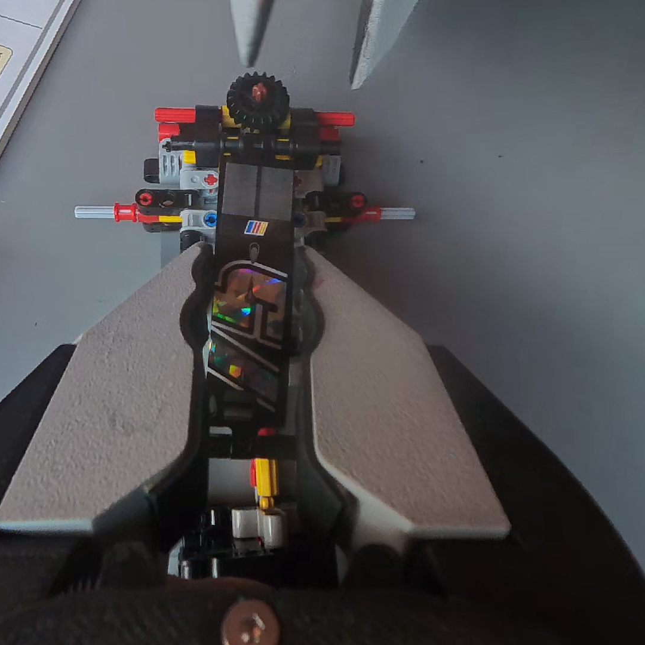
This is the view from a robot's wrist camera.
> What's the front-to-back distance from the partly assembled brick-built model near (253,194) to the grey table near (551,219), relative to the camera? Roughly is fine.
0.10m.
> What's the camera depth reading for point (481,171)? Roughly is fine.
0.24m.
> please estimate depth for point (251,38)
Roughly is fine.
0.15m.
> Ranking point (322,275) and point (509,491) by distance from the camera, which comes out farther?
Point (322,275).
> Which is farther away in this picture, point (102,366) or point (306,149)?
Point (306,149).
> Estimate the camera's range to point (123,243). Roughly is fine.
0.19m.
